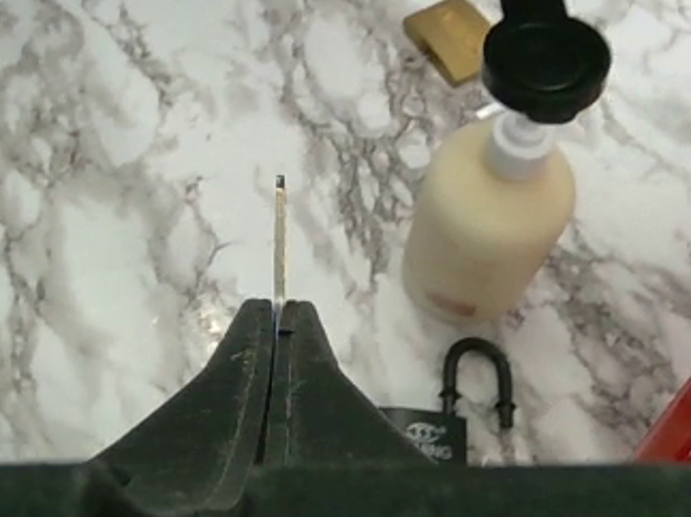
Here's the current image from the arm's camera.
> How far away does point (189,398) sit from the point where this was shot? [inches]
3.9 inches
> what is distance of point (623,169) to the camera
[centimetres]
57.6 centimetres
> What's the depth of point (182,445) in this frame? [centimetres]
8.6 centimetres
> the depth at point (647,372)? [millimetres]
511 millimetres
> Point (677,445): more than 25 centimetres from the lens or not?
yep
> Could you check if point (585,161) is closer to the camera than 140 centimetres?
yep
